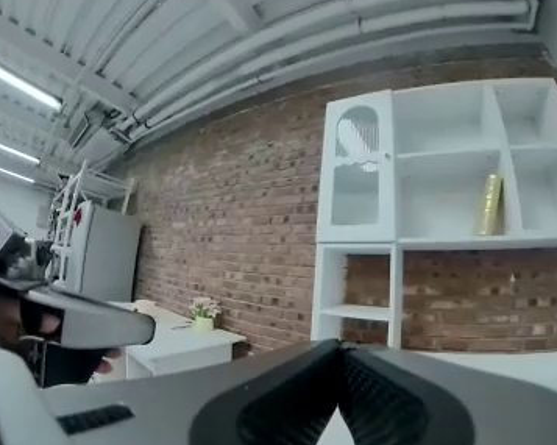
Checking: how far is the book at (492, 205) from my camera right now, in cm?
56.8 cm
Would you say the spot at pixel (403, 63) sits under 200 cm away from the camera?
yes
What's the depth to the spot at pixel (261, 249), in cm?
144.6 cm
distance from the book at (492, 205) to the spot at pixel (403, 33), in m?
1.221 m
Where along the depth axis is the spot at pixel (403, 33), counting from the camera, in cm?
107.0 cm
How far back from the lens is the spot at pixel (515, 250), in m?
0.666 m
